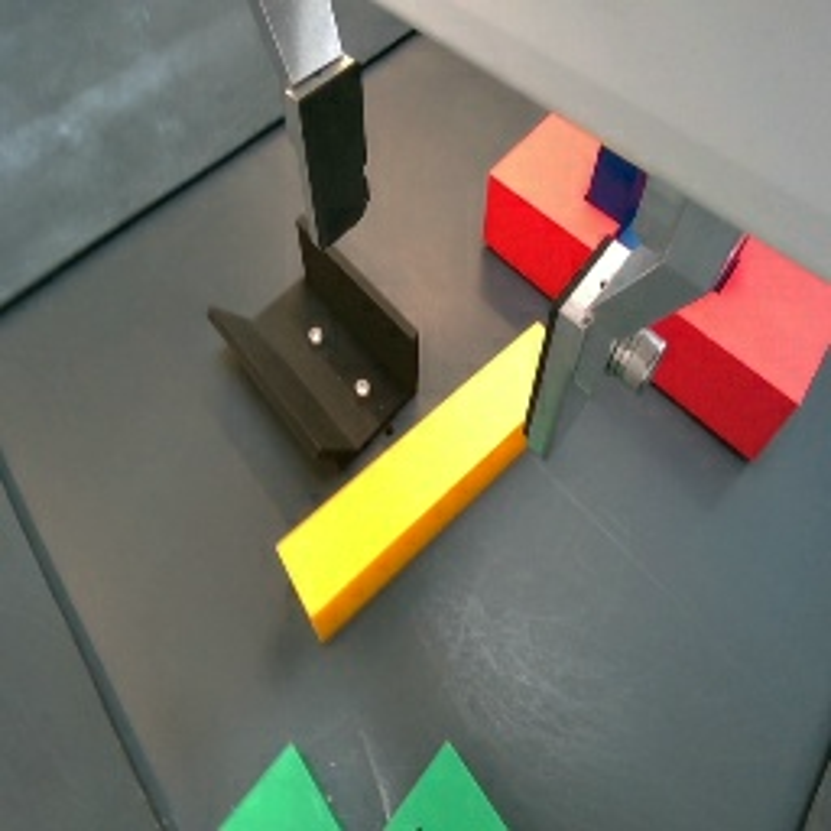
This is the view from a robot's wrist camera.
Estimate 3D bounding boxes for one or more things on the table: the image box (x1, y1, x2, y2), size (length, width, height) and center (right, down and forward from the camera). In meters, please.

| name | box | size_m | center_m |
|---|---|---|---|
| yellow rectangular block | [276, 325, 545, 639] | [0.193, 0.043, 0.037] | [0.013, 0.028, 0.310] |
| black metal bracket | [208, 221, 419, 464] | [0.121, 0.086, 0.048] | [-0.070, -0.034, 0.344] |

